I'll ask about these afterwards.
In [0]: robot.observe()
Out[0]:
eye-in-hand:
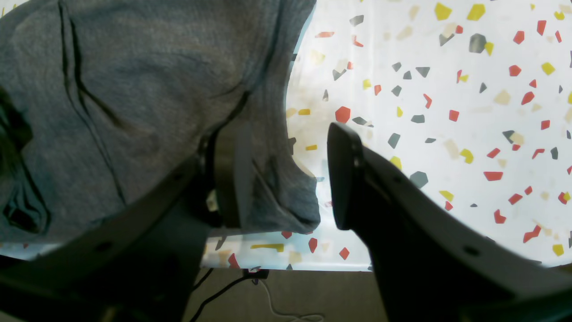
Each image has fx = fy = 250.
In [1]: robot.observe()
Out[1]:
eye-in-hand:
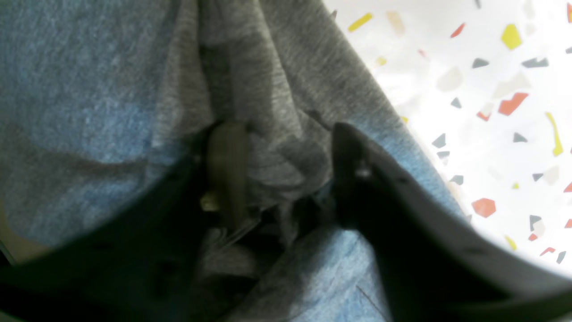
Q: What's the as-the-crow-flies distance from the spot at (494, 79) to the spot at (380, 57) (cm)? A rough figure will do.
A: about 6cm
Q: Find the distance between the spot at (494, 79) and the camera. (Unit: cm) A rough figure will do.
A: about 13cm
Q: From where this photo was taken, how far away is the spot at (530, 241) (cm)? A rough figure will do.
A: about 15cm
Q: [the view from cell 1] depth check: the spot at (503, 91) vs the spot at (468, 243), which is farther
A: the spot at (503, 91)
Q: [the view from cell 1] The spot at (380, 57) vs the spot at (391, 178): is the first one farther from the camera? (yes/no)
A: yes
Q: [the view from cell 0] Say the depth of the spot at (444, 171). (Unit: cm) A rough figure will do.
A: about 20cm
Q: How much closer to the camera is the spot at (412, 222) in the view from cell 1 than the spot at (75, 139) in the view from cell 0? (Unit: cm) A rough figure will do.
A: 11cm
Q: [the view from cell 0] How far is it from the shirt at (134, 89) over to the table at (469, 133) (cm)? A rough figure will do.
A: about 26cm
